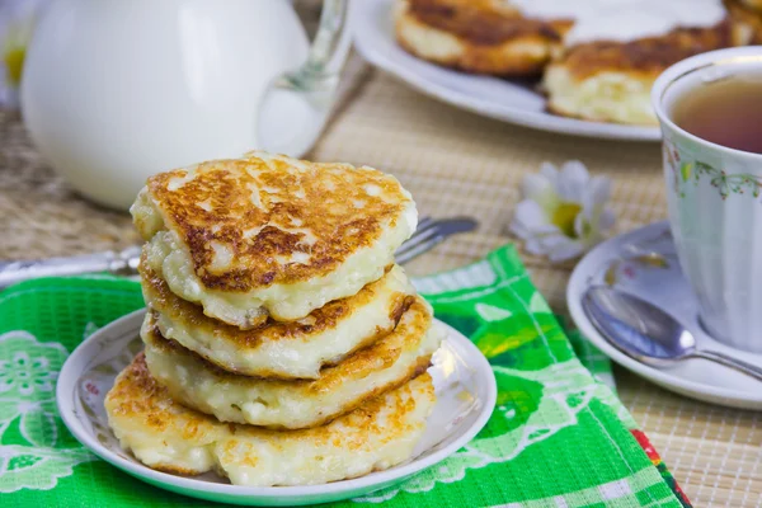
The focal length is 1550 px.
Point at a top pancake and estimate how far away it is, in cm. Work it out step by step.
Pixel: (271, 234)
Edge pixels: (144, 236), (415, 224)
Span in the image = sqrt((415 - 144)^2 + (236 - 224)^2) = 271 px
True span: about 8.5 cm
Depth = focal length * true span / span in the image = 1550 * 8.5 / 271 = 48.6 cm
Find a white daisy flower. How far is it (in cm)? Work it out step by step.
Pixel: (563, 211)
Edge pixels: (525, 240), (607, 178)
Span in the image = sqrt((607 - 525)^2 + (240 - 178)^2) = 103 px
True span: about 4.7 cm
Depth = focal length * true span / span in the image = 1550 * 4.7 / 103 = 70.7 cm
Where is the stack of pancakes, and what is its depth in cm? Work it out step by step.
Pixel: (276, 325)
Edge pixels: (271, 483), (281, 158)
Span in the image = sqrt((281 - 271)^2 + (483 - 158)^2) = 325 px
True span: about 10.2 cm
Depth = focal length * true span / span in the image = 1550 * 10.2 / 325 = 48.6 cm
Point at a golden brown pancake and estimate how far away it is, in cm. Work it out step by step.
Pixel: (266, 447)
Edge pixels: (113, 429), (418, 440)
Span in the image = sqrt((418 - 113)^2 + (440 - 429)^2) = 305 px
True span: about 9.5 cm
Depth = focal length * true span / span in the image = 1550 * 9.5 / 305 = 48.3 cm
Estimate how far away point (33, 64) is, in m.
0.704
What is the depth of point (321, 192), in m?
0.510
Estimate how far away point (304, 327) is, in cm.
47.5
